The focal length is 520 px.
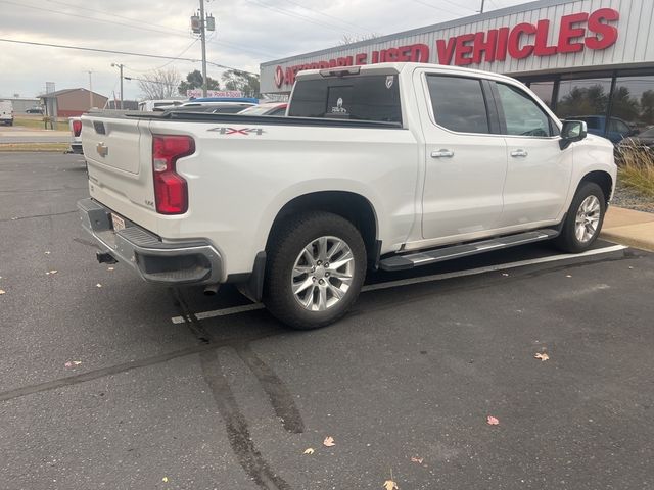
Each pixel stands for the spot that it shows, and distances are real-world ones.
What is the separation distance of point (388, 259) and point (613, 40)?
1069 cm

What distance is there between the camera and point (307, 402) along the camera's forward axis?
10.2 feet

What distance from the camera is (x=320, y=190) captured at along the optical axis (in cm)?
377

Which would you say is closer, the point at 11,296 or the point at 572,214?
the point at 11,296

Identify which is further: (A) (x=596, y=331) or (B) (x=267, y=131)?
(A) (x=596, y=331)

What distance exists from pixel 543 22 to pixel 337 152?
12.1 meters

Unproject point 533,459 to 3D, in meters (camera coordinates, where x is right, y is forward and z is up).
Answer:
(1.04, 2.64, -1.08)

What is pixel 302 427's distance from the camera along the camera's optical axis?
2857 mm

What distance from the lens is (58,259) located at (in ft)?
19.1

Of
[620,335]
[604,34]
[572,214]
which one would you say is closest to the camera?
[620,335]

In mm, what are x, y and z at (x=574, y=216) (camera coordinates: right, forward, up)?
(2895, 6133, 328)

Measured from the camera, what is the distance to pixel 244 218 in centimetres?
346

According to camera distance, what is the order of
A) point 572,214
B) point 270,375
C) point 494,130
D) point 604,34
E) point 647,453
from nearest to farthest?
point 647,453 < point 270,375 < point 494,130 < point 572,214 < point 604,34

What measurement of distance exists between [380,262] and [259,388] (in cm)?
160

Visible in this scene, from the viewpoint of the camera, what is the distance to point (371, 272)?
18.3 ft

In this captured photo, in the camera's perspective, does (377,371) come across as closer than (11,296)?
Yes

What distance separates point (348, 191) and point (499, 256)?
3103 mm

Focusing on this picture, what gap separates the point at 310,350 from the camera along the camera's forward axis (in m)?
3.77

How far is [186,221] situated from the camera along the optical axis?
3.24 meters

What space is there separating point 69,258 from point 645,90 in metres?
13.6

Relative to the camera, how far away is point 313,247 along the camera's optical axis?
3955 millimetres

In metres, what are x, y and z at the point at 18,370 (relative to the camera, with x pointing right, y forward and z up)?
(-1.98, 3.37, -0.80)

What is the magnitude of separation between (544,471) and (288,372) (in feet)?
5.27
